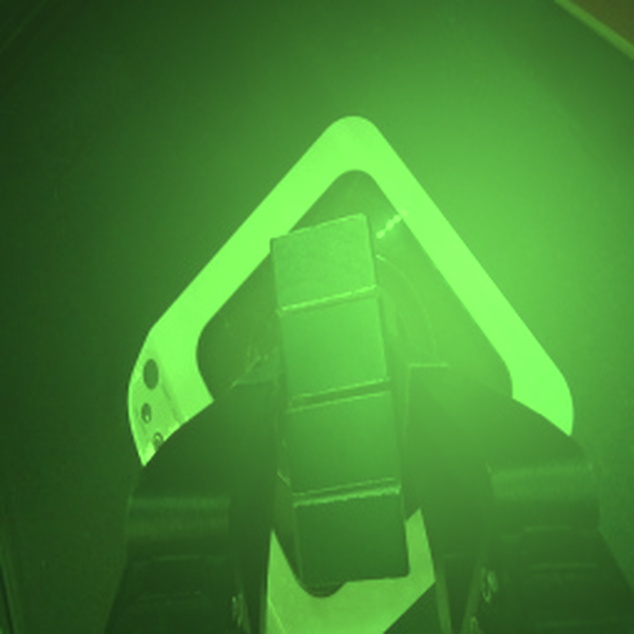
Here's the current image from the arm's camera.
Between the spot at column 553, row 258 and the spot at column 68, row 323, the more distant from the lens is the spot at column 68, row 323.
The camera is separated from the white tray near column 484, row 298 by 15.4 cm.
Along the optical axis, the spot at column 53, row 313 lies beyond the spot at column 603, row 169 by 5.4 cm.
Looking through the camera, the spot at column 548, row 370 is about 14.4 cm away.
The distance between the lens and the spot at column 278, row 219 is 17.7 cm.
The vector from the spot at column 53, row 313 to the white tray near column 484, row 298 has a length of 21.8 cm.
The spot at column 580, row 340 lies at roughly 14.8 cm from the camera.
